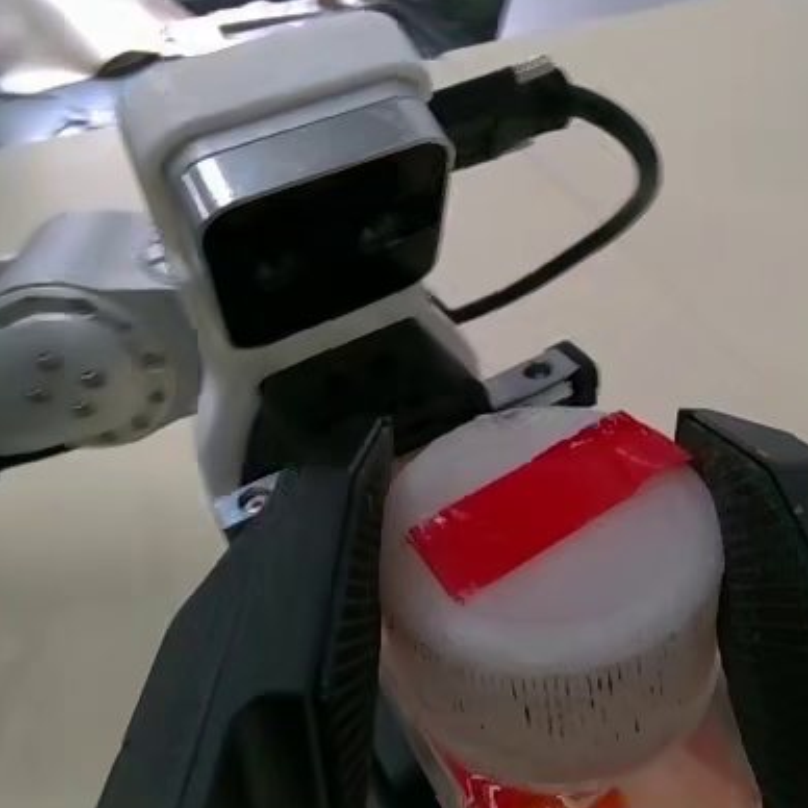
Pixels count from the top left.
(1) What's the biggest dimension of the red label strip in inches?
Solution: 1.2 in.
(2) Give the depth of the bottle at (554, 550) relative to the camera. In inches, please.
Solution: 3.4 in.
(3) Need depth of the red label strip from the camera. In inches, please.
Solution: 3.4 in.
